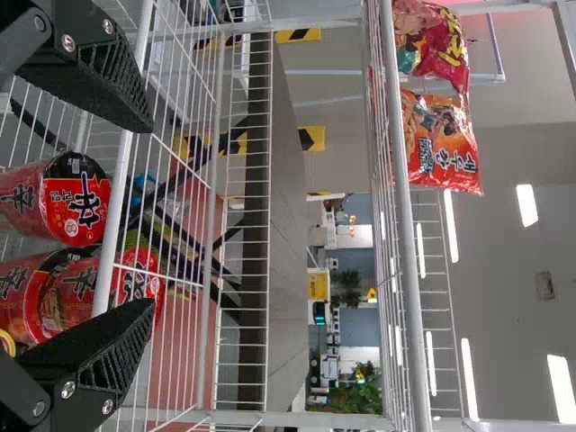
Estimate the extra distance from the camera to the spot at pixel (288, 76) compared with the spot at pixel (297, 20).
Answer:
Close to 1.17 m.
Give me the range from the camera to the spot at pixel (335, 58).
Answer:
Maybe 1.82 m.
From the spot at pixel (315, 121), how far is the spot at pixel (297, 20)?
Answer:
It comes to 1.10 m.
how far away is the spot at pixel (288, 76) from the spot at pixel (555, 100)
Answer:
Just about 1.25 m.
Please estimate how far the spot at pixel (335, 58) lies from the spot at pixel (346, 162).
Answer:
Approximately 0.54 m.
